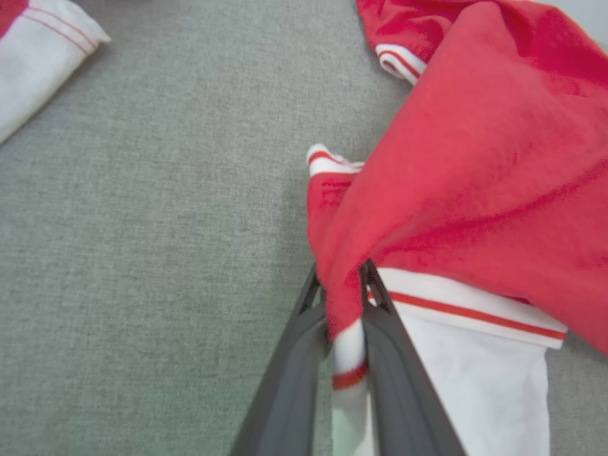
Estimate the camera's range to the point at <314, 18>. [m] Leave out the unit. 0.198
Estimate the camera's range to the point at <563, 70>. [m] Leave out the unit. 0.207
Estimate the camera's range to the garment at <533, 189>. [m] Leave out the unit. 0.140
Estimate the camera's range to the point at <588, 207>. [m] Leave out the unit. 0.149
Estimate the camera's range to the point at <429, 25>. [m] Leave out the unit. 0.183
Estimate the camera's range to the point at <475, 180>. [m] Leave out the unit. 0.126
